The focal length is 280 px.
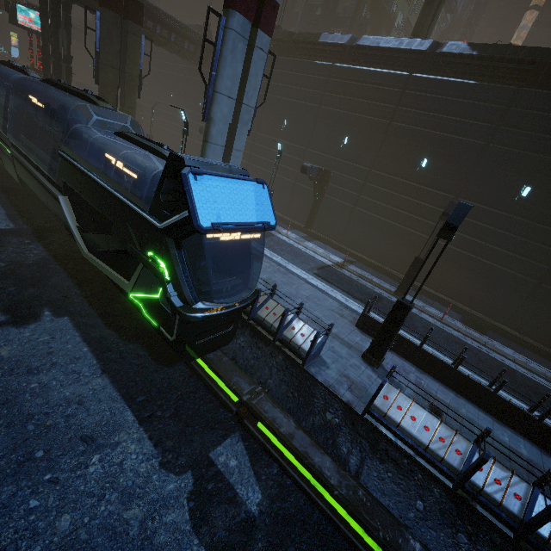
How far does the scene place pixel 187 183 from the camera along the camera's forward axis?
5375mm

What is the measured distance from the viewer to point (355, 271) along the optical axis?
17422mm

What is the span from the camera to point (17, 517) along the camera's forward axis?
459 cm

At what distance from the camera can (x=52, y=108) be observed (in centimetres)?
1052

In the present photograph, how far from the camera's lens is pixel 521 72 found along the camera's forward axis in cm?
1490

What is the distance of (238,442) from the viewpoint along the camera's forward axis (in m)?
6.81

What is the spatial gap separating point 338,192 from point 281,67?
11.9 meters

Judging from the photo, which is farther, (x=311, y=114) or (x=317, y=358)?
(x=311, y=114)

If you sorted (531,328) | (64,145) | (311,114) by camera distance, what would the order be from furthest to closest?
(311,114), (531,328), (64,145)

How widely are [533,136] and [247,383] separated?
19225 mm

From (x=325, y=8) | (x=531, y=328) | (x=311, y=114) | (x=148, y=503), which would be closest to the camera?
(x=148, y=503)

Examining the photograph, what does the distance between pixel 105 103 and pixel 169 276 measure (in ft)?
24.8

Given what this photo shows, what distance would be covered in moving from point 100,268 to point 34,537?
261 inches

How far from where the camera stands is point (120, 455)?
19.1 ft

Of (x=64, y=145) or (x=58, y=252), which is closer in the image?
(x=64, y=145)

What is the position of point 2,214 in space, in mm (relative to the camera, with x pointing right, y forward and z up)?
(-12829, 12930, 2849)

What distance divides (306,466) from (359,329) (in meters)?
6.17

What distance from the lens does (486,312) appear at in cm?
1736

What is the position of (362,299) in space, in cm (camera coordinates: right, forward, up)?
(444, 1400, -120)

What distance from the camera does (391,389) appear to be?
7.50m

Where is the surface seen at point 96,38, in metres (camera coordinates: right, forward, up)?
(-9.88, 15.24, 13.12)

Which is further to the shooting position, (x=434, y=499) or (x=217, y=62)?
(x=217, y=62)

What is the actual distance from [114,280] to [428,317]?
47.5 feet
